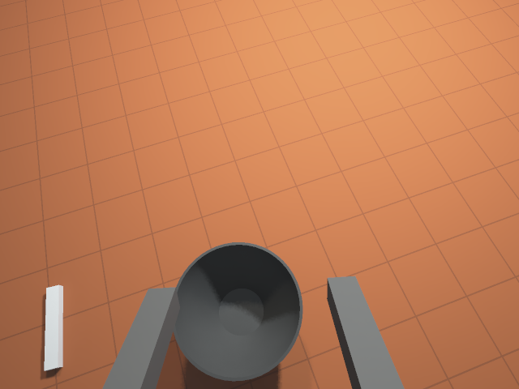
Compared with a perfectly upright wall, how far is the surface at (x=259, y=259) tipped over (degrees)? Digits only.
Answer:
28
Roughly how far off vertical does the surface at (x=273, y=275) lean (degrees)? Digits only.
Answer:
31
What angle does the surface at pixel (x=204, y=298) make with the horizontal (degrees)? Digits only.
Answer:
54
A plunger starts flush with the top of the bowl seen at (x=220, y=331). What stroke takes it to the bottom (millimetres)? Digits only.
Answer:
40
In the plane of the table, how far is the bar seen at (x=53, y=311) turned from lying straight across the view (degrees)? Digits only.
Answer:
76
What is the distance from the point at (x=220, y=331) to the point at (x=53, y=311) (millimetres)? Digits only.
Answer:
132
